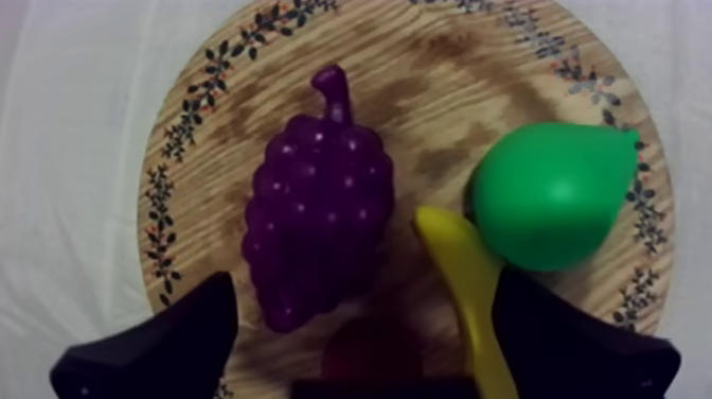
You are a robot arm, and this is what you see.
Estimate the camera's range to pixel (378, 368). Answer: Somewhere near 177mm.
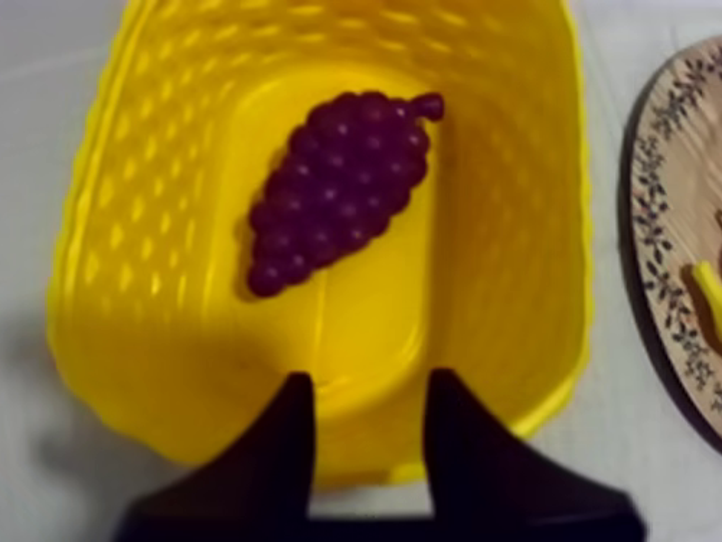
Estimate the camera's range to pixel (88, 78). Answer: Somewhere near 324mm.
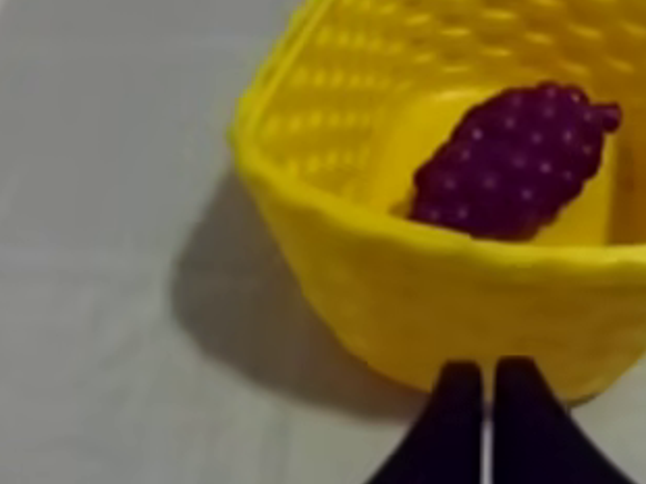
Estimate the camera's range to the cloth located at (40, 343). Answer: Somewhere near 366mm.
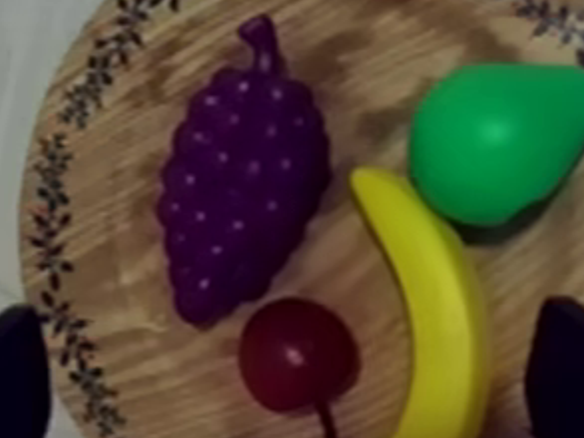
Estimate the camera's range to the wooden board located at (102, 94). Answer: Somewhere near 393mm.
